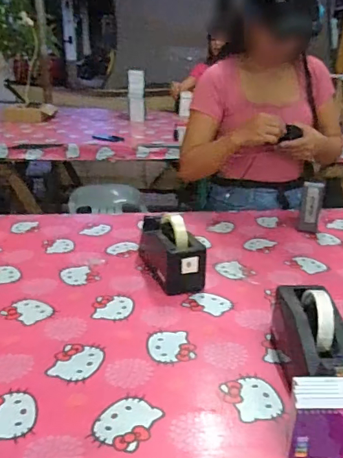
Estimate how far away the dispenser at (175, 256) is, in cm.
88.1
